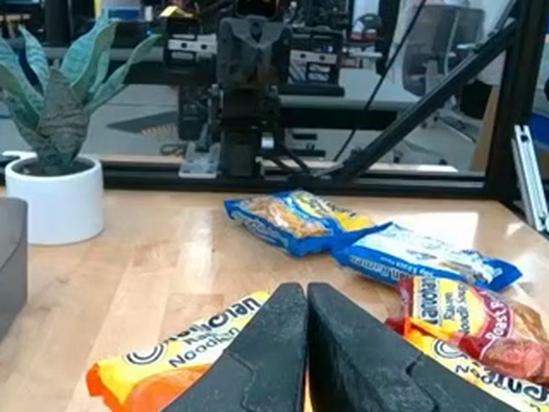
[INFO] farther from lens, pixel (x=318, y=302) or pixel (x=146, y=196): pixel (x=146, y=196)
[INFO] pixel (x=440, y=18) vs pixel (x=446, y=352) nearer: pixel (x=446, y=352)
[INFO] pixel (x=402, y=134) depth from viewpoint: 29.3 in
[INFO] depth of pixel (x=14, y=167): 22.6 in
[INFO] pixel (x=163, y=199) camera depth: 28.0 in
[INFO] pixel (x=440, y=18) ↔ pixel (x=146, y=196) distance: 143.2 in
